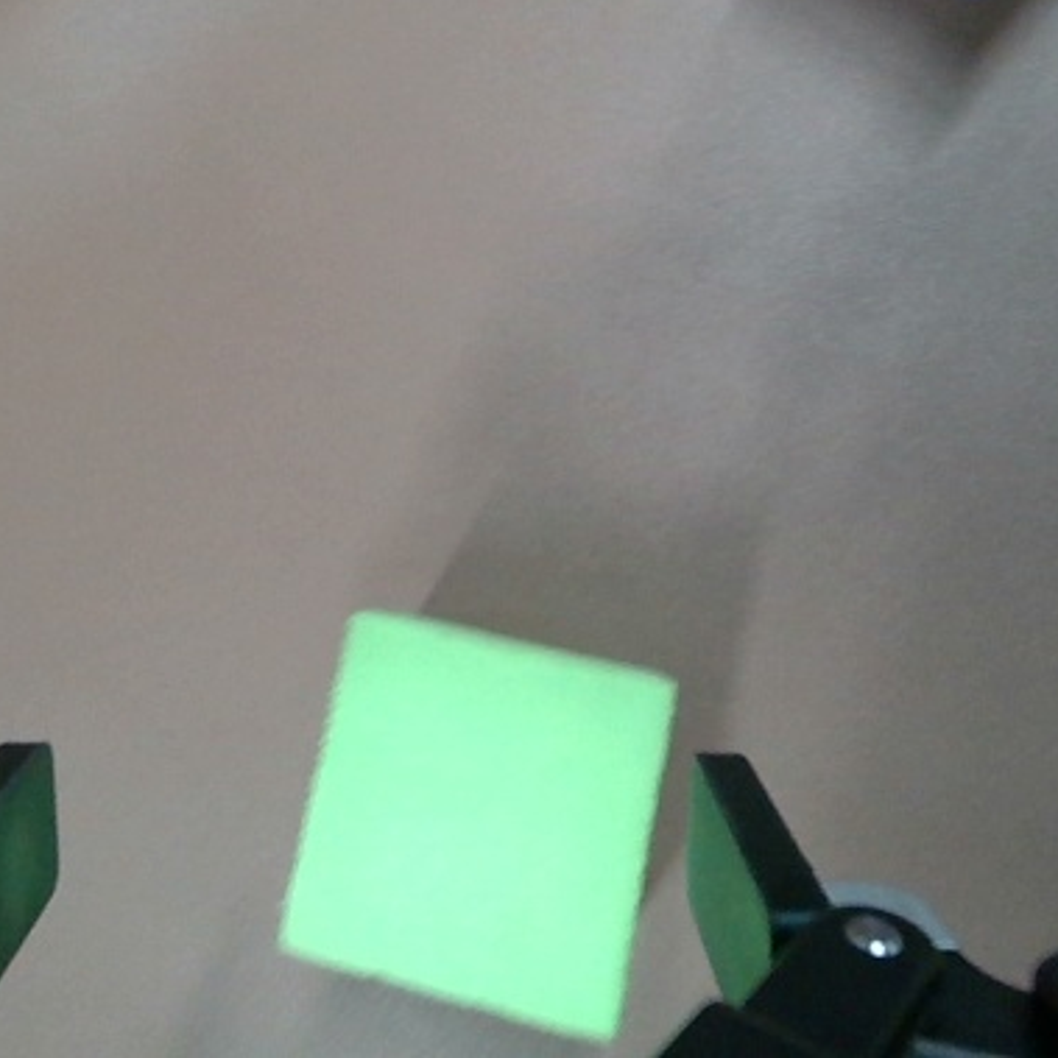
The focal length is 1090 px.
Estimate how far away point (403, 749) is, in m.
0.19
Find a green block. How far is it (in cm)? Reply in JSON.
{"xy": [487, 813], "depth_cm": 18.9}
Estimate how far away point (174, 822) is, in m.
0.26
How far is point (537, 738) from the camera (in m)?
0.19
